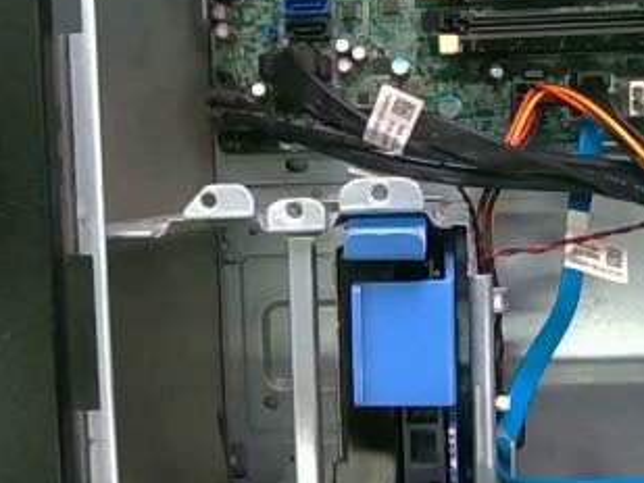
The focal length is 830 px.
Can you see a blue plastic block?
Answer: yes
